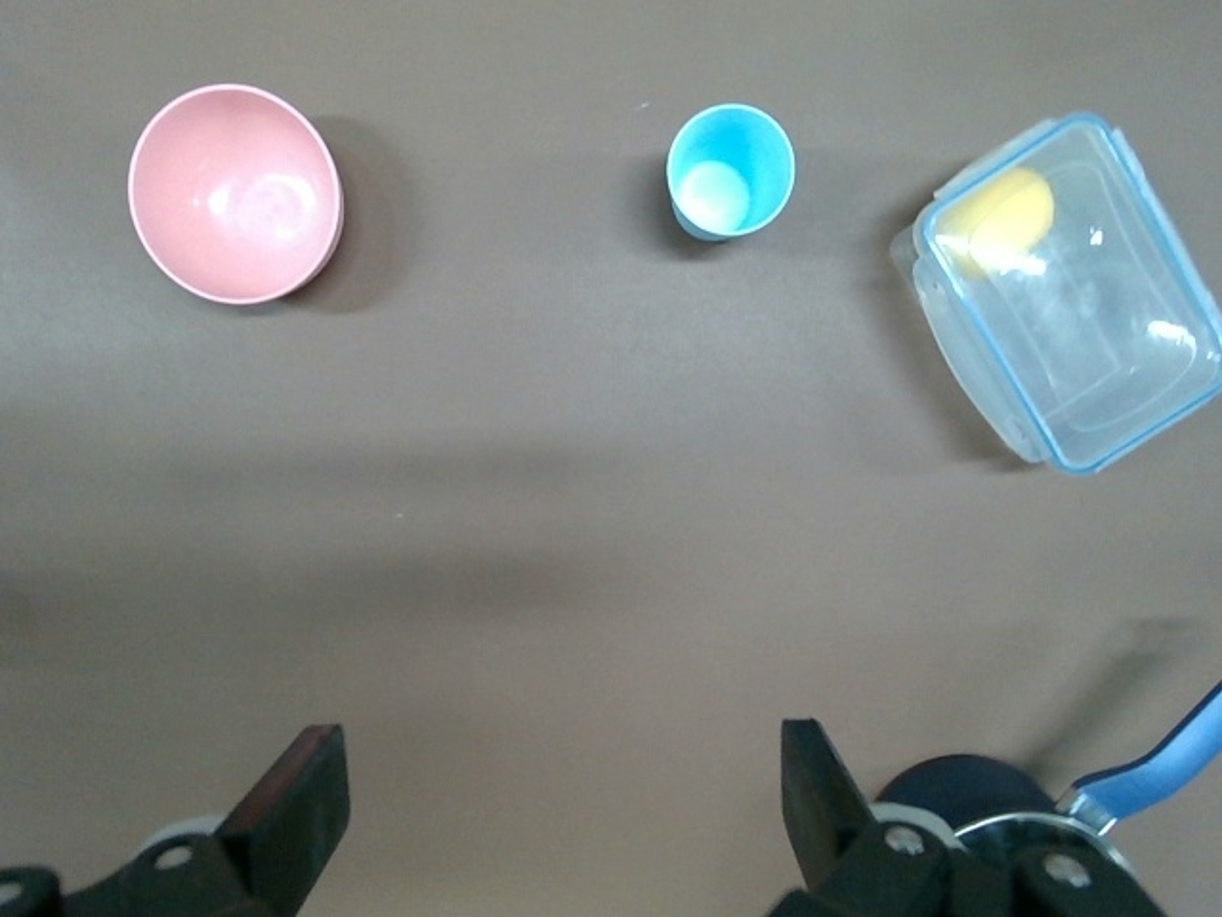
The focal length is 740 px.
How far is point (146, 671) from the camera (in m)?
0.560
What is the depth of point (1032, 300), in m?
0.468
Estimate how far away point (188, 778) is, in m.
0.571
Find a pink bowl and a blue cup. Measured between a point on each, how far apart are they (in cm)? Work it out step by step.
Pink bowl: pixel (235, 193), depth: about 50.0 cm
Blue cup: pixel (732, 169), depth: about 50.9 cm
Difference across the image: about 34.0 cm
Depth difference = 50.9 - 50.0 = 0.9 cm
Straight-line distance = sqrt(difference across the image^2 + depth difference^2) = sqrt(34.0^2 + 0.9^2) = 34.0 cm
